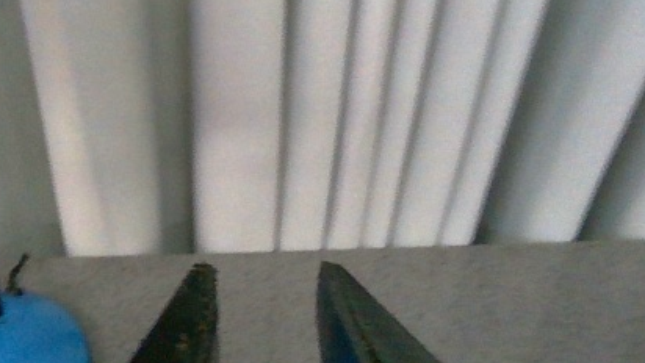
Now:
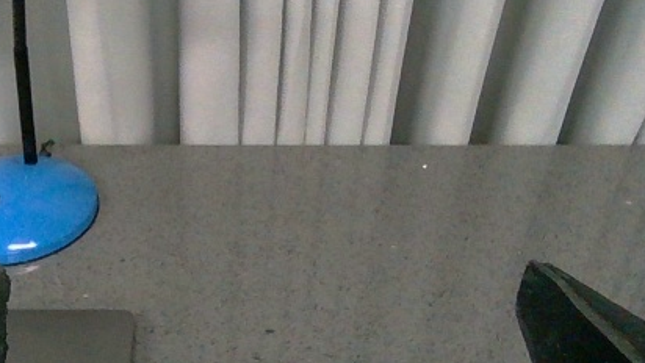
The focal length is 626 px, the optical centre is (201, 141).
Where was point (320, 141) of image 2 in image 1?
[382, 242]
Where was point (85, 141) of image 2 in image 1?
[70, 252]
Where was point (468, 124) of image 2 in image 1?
[582, 216]
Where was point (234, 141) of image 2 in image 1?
[269, 247]
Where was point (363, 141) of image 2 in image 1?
[440, 241]
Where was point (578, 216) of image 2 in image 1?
out of view
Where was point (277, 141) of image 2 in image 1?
[327, 244]
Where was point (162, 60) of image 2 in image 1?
[169, 147]
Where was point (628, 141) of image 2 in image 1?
out of view
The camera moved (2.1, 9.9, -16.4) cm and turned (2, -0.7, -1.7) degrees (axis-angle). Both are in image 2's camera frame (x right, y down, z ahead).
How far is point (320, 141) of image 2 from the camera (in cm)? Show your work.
Match in image 1: (382, 242)
Lens distortion: small
Without the rotation = (382, 242) rotated by (-2, 0.7, 1.7) degrees = (388, 270)
Disparity in y = 270 − 141 = 129 px
Pixels from centre = 270 − 141 = 129 px
Depth = (focal length × move down − pixels from centre × move ahead) ÷ disparity = (626 × 9.9 − 129 × (-16.4)) ÷ 129 = (6197.4 − (-2115.6)) ÷ 129 = 8313 ÷ 129 = 64.4 cm
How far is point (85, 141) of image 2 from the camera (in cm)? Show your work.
Match in image 1: (70, 252)
Lens distortion: small
Without the rotation = (70, 252) rotated by (-2, 0.7, 1.7) degrees = (74, 271)
Disparity in y = 271 − 141 = 130 px
Pixels from centre = 271 − 141 = 130 px
Depth = (focal length × move down − pixels from centre × move ahead) ÷ disparity = (626 × 9.9 − 130 × (-16.4)) ÷ 130 = (6197.4 − (-2132)) ÷ 130 = 8329.4 ÷ 130 = 64.1 cm
